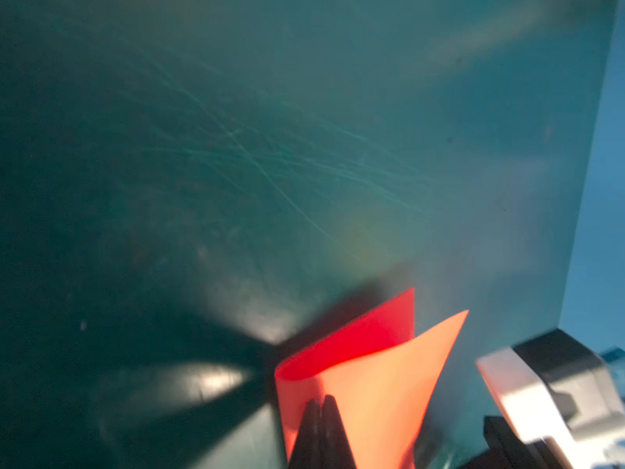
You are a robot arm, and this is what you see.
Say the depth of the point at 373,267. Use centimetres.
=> Seen from the camera, the point at 373,267 lies at a depth of 12.4 centimetres.
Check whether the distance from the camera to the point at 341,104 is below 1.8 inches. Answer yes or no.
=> no
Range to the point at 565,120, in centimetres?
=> The distance between the lens and the point at 565,120 is 30.6 centimetres.
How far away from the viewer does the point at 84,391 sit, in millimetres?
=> The point at 84,391 sits 63 millimetres from the camera.
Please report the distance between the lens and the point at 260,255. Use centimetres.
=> The distance between the lens and the point at 260,255 is 8.8 centimetres.
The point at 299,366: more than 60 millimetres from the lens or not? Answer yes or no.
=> yes
